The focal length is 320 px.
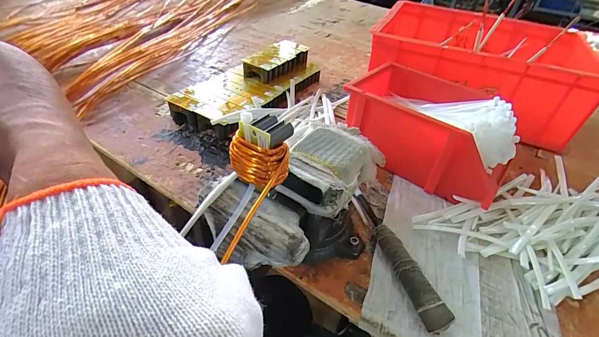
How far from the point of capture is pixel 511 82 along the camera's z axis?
0.57 m

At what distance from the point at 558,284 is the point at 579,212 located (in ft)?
0.54

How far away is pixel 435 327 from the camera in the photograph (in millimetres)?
310

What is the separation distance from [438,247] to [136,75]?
2.263 feet

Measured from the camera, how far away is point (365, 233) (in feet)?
1.38

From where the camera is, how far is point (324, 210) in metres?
0.30

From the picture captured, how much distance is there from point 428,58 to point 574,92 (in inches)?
9.58

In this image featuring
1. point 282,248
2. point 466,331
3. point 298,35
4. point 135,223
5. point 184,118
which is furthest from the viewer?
point 298,35

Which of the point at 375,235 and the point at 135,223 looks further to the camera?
the point at 375,235

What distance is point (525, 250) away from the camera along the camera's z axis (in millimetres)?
389

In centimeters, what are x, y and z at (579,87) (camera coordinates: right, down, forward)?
(46.4, -13.4, 53.2)

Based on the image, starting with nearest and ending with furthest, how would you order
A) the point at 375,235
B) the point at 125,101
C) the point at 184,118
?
the point at 375,235 → the point at 184,118 → the point at 125,101

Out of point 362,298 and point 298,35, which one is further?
point 298,35

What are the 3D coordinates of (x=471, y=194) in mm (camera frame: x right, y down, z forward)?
(240, 37, 448)

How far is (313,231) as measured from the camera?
0.36 m

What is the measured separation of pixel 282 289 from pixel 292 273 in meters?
0.17

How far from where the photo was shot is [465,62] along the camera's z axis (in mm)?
575

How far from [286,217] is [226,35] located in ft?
2.64

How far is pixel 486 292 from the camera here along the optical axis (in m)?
0.37

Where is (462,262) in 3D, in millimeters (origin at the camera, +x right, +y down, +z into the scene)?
(199, 115, 392)

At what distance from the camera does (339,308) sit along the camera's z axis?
346mm

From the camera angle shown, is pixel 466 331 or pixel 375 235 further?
pixel 375 235

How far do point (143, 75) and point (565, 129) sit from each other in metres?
0.85
